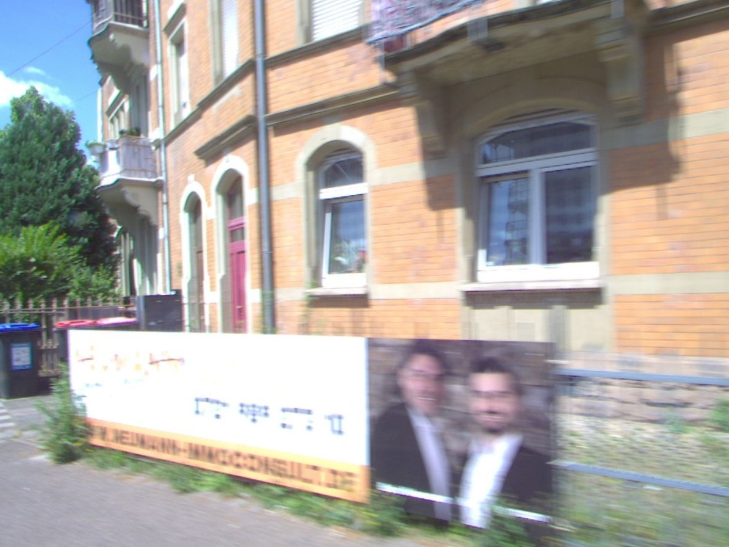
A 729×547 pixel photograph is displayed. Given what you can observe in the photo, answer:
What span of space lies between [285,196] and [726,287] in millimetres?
6293

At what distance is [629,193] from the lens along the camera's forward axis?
6032 mm

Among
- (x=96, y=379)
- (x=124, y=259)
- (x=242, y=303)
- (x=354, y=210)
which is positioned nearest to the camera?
(x=96, y=379)

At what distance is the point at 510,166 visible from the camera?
23.5 feet

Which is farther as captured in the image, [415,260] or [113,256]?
[113,256]

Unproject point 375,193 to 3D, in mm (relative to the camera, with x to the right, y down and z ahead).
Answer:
(173, -1041, 8284)

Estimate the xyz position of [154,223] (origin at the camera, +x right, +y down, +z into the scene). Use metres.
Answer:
(-4.82, -1.08, 14.87)

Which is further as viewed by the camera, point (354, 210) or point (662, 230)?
point (354, 210)

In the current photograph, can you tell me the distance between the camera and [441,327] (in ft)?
24.8

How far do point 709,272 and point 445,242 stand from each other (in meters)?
3.13

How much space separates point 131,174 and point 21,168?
387 centimetres

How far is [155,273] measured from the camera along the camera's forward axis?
644 inches

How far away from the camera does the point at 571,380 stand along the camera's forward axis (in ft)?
9.37

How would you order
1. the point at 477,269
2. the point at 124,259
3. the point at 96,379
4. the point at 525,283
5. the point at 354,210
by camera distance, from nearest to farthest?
the point at 96,379 < the point at 525,283 < the point at 477,269 < the point at 354,210 < the point at 124,259

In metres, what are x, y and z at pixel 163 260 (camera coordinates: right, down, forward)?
(-4.57, -0.27, 14.68)

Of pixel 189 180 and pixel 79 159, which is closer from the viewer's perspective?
pixel 189 180

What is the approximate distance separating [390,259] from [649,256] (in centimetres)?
340

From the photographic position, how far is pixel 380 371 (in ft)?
11.9

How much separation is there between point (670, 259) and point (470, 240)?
7.96 feet

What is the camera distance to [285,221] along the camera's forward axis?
9417mm

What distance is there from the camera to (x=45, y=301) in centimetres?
1246

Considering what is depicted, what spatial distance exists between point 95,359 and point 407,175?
419cm

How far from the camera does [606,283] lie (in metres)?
6.15
